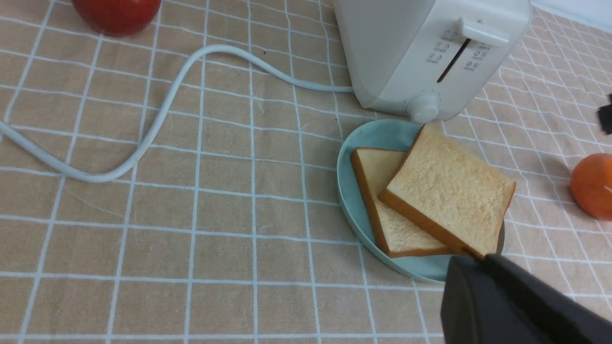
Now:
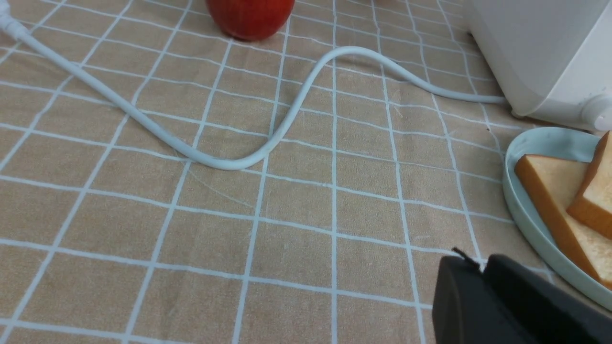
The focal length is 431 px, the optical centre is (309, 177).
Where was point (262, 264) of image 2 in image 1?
[131, 265]
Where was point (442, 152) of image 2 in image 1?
[293, 145]
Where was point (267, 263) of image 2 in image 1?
[135, 264]
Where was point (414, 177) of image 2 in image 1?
[267, 171]
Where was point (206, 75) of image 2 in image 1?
[76, 82]
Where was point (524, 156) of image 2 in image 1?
[355, 149]
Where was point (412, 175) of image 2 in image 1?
[265, 169]
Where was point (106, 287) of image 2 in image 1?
[1, 300]
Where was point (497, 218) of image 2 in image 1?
[328, 203]
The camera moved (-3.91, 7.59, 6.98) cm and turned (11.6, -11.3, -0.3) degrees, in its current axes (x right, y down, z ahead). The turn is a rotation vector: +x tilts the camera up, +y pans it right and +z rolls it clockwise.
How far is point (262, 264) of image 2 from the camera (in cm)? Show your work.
In image 1: (131, 265)
Lens distortion: small
Corrected for the turn = (131, 265) rotated by (-11.6, 11.3, 0.3) degrees = (216, 352)
Parallax in y = 352 - 264 = 88 px
Pixels from centre = 352 - 177 = 175 px
Depth = (focal length * move down - pixels from centre * move ahead) / parallax = (431 * 7.59 - 175 * 6.98) / 88 = (3271.29 - 1221.5) / 88 = 2049.79 / 88 = 23.3 cm
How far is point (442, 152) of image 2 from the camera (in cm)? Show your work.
In image 1: (293, 145)
Lens distortion: small
Corrected for the turn = (293, 145) rotated by (-11.6, 11.3, 0.3) degrees = (379, 233)
Parallax in y = 233 - 152 = 81 px
Pixels from centre = 233 - 177 = 56 px
Depth = (focal length * move down - pixels from centre * move ahead) / parallax = (431 * 7.59 - 56 * 6.98) / 81 = (3271.29 - 390.88) / 81 = 2880.41 / 81 = 35.6 cm
